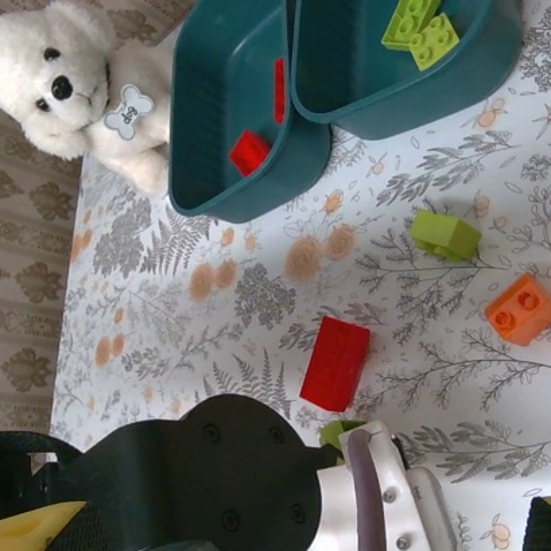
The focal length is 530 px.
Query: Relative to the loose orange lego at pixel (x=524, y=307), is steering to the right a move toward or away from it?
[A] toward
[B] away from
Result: [A] toward
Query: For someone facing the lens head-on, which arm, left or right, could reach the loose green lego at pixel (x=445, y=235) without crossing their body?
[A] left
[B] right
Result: [A] left
